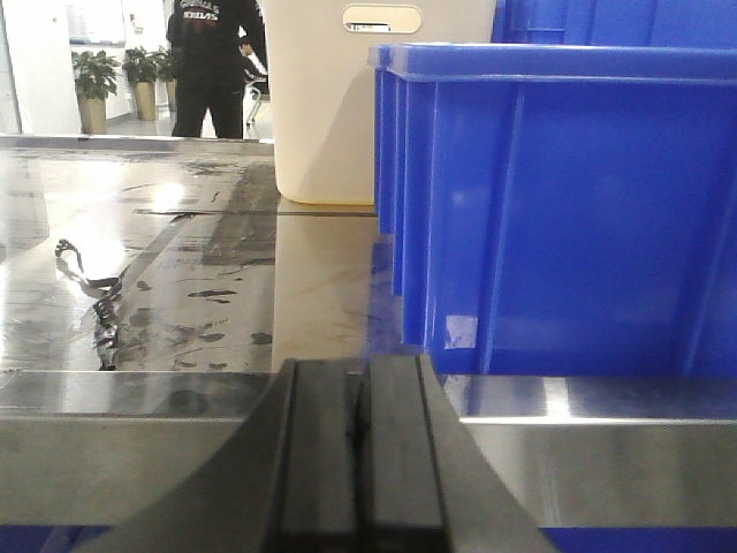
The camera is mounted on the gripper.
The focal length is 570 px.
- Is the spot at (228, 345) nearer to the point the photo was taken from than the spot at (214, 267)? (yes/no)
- yes
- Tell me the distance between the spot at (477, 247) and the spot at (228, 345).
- roughly 0.159 meters
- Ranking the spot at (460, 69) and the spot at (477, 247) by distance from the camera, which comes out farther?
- the spot at (477, 247)
